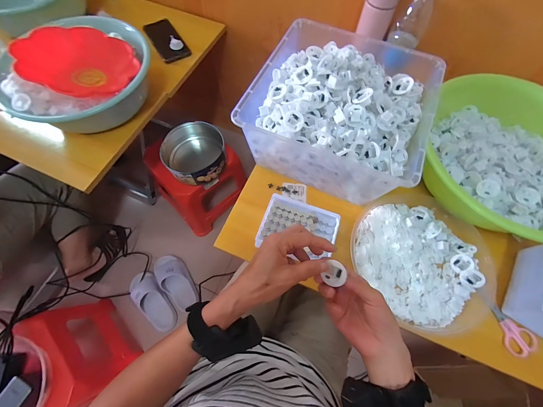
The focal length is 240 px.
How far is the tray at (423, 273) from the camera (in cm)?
42.0
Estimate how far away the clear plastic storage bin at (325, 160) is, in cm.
46.3
